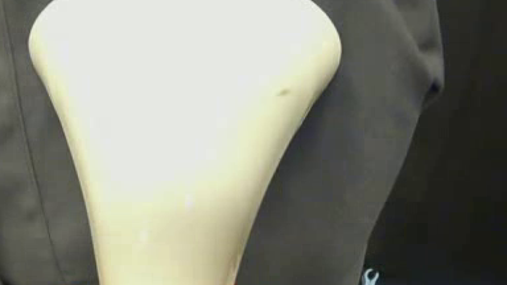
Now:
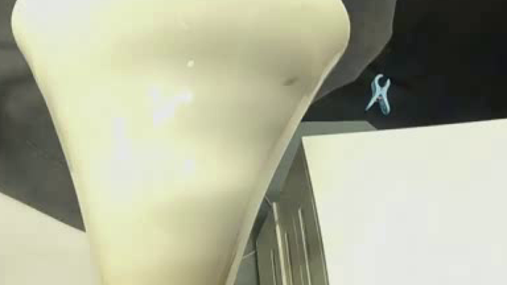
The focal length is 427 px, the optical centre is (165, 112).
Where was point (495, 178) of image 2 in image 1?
out of view
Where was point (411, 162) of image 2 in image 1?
out of view
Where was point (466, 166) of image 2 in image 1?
out of view
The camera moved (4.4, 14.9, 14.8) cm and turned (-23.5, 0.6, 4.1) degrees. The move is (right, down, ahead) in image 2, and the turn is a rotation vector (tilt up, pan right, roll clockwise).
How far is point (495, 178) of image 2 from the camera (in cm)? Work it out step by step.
In image 1: out of view, so can't triangulate
Depth: about 59.7 cm
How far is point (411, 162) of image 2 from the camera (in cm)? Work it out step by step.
In image 1: out of view, so can't triangulate
Depth: about 62.5 cm
